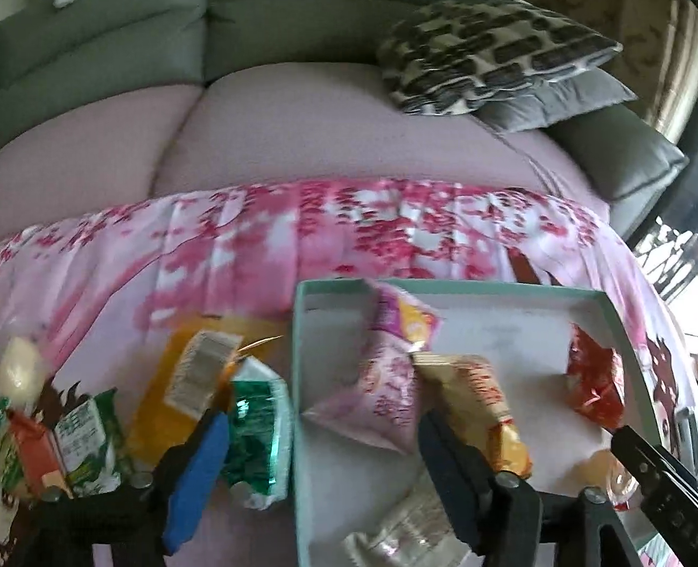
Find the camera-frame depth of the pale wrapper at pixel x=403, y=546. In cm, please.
Estimated at 12.7 cm.
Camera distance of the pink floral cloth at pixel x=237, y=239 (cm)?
27.2 cm.
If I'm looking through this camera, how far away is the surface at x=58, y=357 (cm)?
18.3 cm from the camera.
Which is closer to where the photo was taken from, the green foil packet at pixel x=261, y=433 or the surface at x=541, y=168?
The green foil packet at pixel x=261, y=433 is nearer.
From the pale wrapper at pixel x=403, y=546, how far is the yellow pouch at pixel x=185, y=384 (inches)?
The distance is about 5.5 in.
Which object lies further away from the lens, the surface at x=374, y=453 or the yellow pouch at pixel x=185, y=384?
The surface at x=374, y=453.
